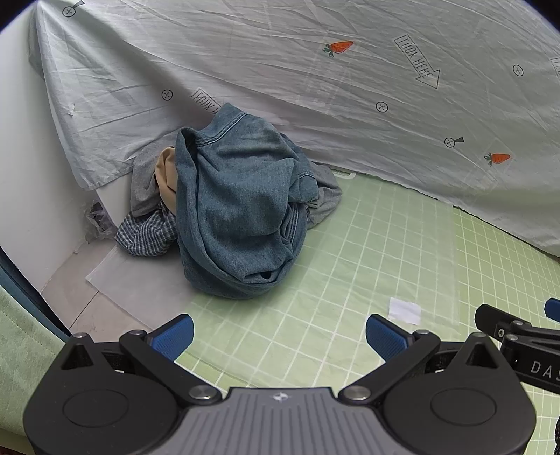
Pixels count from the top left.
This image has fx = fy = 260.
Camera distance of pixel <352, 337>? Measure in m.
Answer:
Roughly 0.35 m
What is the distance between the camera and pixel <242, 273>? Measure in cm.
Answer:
Roughly 34 cm
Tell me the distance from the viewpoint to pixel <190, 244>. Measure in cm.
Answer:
Roughly 35 cm
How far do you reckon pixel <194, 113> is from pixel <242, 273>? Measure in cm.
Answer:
Roughly 43 cm
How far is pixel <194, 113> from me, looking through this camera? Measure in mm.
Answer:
Roughly 523 mm
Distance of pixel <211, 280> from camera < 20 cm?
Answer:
No
